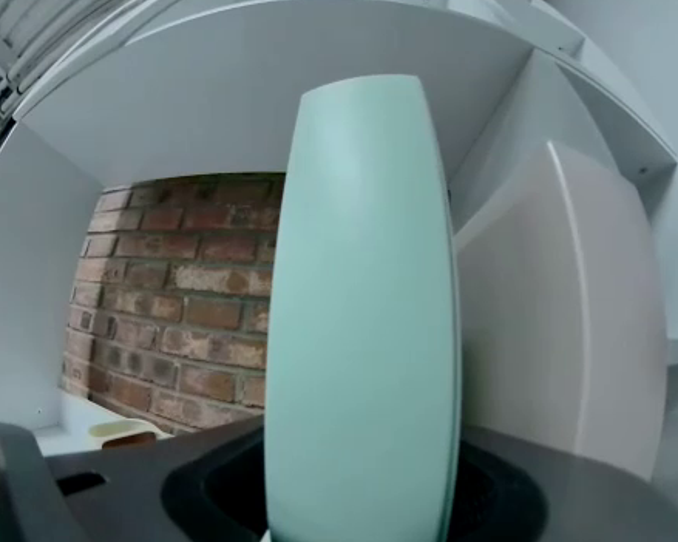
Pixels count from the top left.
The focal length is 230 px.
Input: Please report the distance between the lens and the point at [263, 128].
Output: About 281 mm
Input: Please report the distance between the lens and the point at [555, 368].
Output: About 110 mm
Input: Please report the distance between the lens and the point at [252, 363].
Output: About 337 mm
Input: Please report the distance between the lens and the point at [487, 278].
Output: About 215 mm
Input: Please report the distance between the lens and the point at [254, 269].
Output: About 382 mm
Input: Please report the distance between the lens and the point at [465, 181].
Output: About 282 mm
